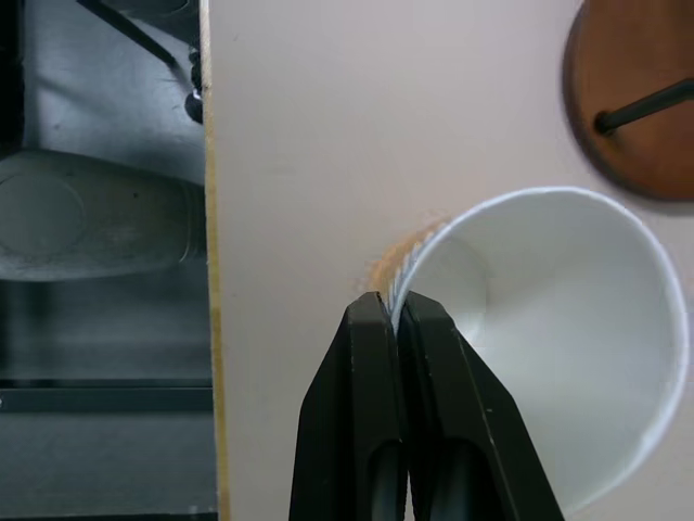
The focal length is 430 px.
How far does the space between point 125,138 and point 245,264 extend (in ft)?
2.89

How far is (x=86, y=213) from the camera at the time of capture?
31.6cm

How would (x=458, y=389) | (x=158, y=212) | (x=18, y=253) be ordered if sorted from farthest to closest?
1. (x=158, y=212)
2. (x=18, y=253)
3. (x=458, y=389)

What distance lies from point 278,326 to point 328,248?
4.1cm

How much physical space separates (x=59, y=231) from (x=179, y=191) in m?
0.11

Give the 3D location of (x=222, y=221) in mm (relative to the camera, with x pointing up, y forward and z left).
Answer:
(16, 182, 50)

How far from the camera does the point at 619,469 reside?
0.295 ft

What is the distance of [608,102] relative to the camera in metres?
0.18

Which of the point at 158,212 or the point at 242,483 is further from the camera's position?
the point at 158,212

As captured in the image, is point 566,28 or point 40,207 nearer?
point 566,28

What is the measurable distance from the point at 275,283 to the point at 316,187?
4.5 centimetres

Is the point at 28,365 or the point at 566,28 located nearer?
the point at 566,28

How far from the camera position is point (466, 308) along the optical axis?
0.16 m

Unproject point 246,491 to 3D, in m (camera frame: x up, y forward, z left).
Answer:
(-0.105, 0.195, 0.043)

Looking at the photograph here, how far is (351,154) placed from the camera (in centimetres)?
18.4

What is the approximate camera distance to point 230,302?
7.30 inches

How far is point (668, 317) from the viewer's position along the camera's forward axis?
0.10 meters

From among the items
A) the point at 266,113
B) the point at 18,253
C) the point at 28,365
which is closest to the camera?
the point at 266,113

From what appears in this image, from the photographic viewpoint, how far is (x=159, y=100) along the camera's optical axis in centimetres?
91.0

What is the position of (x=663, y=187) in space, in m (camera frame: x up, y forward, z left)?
(0.032, 0.186, -0.141)

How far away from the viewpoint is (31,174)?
0.29m

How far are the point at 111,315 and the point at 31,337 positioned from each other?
170mm

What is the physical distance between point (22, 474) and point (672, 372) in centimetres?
112.9
